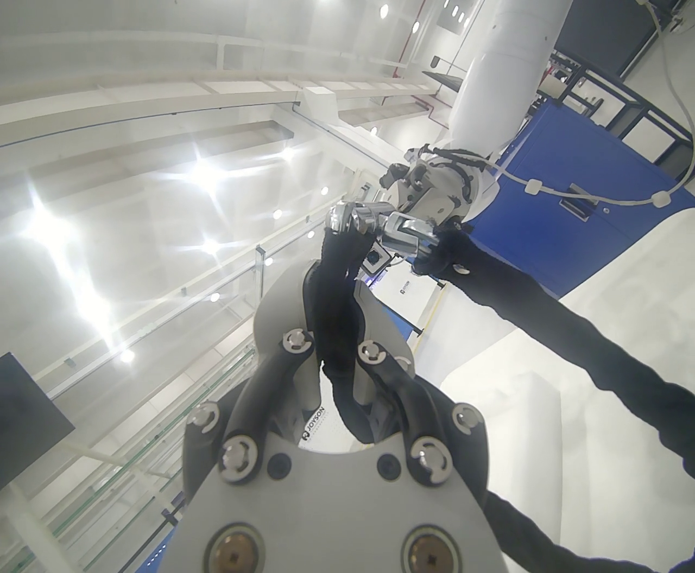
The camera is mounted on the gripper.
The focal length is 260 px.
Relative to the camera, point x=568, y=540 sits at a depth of 8 in.
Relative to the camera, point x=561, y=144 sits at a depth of 33 in.
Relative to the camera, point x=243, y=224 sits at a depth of 173 in.
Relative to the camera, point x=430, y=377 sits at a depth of 106 in.
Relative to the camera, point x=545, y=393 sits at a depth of 13 in.
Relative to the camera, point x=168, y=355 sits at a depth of 166 in.
